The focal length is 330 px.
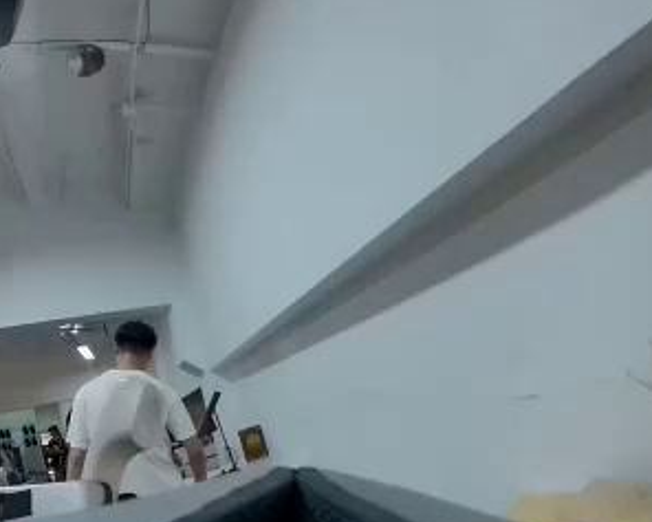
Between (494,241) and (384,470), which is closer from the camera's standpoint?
(494,241)

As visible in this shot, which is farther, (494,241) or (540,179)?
(494,241)

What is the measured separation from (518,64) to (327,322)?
44.96 inches

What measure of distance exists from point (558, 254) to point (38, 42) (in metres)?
2.557

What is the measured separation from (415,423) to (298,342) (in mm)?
769

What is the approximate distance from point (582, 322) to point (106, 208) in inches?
139.51

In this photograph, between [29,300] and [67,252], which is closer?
[29,300]

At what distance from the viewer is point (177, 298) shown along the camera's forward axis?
280.0 cm

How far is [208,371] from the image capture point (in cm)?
260.4

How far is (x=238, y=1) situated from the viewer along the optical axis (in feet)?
5.202

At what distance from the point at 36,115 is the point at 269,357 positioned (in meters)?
2.422

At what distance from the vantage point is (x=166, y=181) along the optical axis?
2866 millimetres

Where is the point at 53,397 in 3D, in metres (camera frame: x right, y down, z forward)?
(-3.813, 1.834, 3.515)

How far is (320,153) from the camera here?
1.111 metres

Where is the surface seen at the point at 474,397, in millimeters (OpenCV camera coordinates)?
(426, 374, 850)

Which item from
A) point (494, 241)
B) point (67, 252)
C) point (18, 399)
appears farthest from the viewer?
point (18, 399)

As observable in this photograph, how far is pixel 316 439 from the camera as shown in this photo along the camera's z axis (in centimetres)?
156.6

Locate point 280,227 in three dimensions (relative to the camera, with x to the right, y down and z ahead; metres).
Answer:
(-0.185, -0.139, 1.367)

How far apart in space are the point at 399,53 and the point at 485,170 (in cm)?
37.2

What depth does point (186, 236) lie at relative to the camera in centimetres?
283.7

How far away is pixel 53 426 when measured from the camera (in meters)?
3.432

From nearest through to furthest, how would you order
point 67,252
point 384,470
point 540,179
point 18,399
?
point 540,179
point 384,470
point 67,252
point 18,399

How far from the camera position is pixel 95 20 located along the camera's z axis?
4.693ft
